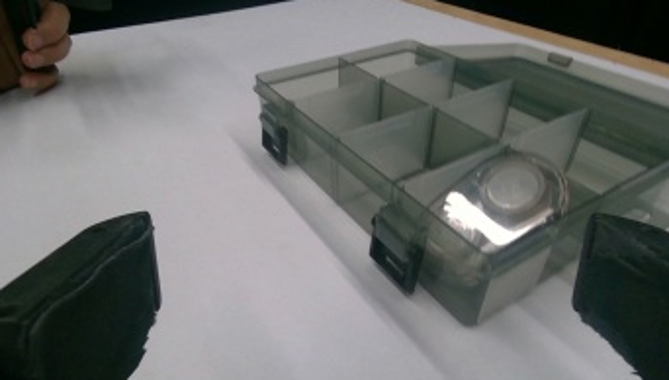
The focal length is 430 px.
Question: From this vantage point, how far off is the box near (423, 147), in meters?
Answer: 0.243m from the camera.

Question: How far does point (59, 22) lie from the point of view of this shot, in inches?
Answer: Looks like 13.5in.

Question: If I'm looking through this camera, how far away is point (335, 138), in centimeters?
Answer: That's 20.4cm.

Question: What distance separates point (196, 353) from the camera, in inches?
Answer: The depth is 6.3in.

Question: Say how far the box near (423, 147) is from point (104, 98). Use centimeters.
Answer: That's roughly 26.8cm.

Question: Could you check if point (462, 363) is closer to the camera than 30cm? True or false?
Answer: true

